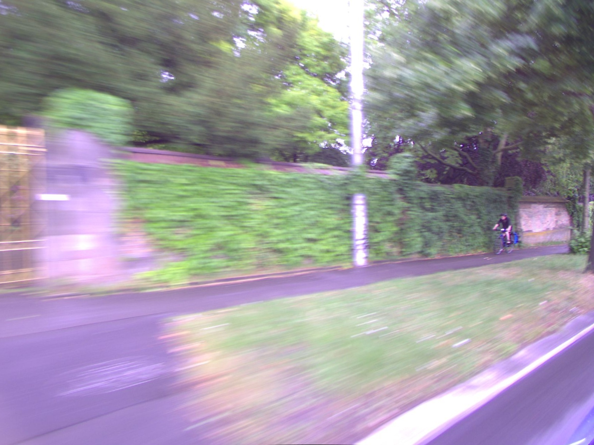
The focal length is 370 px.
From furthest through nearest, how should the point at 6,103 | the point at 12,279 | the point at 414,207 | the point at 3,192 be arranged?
the point at 414,207, the point at 6,103, the point at 12,279, the point at 3,192

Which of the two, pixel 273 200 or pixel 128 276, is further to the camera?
pixel 273 200

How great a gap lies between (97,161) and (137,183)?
730 millimetres

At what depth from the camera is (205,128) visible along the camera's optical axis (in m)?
7.36

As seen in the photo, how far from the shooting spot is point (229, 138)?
8775mm

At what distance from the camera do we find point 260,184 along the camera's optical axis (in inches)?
330

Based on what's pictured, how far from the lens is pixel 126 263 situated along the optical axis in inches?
264

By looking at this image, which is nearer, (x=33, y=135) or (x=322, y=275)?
(x=33, y=135)

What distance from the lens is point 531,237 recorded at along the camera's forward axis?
1812 cm

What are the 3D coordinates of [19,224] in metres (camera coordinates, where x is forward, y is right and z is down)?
(5.94, -4.29, 0.03)

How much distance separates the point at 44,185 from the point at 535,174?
90.6ft

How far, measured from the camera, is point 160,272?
22.8ft

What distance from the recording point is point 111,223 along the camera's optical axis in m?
6.45

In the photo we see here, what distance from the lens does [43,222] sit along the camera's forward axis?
5.99 meters

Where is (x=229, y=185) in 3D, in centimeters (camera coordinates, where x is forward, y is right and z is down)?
(785, -141, -74)

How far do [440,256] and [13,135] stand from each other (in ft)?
37.3

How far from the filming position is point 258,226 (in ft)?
27.4

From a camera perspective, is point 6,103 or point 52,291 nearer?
point 52,291

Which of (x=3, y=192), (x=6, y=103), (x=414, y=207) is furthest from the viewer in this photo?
(x=414, y=207)

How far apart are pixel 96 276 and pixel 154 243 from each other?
1106mm

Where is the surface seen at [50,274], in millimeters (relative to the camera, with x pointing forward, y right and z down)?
(6054, -3903, 790)

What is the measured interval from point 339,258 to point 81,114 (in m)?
6.36

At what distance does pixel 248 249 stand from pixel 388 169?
18.6ft
